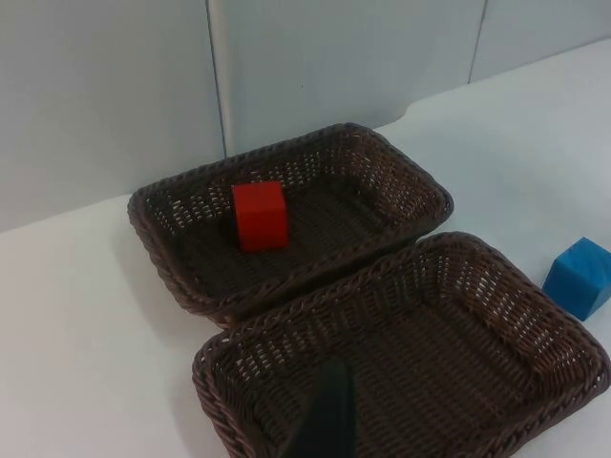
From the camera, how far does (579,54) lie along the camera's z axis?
3.149 ft

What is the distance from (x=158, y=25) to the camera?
0.587m

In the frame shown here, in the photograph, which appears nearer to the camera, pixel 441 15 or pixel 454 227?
pixel 454 227

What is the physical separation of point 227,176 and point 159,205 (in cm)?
7.8

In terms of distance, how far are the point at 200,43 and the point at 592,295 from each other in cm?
46.2

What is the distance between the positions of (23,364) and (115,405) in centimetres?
9.9

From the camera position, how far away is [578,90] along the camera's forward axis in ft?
2.881

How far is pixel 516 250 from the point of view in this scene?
632mm

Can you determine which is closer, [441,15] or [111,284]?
[111,284]

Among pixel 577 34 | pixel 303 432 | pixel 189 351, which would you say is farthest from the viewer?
pixel 577 34

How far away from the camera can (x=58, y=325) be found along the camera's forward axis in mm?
556

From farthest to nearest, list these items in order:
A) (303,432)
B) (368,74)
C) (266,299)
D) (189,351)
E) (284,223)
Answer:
1. (368,74)
2. (284,223)
3. (189,351)
4. (266,299)
5. (303,432)

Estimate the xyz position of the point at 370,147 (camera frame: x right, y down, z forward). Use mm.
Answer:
(70, -106, 665)

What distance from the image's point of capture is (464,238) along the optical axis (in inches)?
21.64

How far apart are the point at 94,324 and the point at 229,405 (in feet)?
0.633

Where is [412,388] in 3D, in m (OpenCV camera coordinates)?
(0.087, 0.125, 0.495)

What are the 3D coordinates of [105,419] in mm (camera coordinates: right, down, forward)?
(-168, 148, 487)

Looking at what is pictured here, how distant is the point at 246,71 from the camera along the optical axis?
671 mm

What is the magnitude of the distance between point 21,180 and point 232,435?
38.0 cm

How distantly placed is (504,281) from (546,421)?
13.6 cm

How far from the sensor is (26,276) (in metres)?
0.601

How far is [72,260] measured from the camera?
617 millimetres

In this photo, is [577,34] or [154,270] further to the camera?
[577,34]
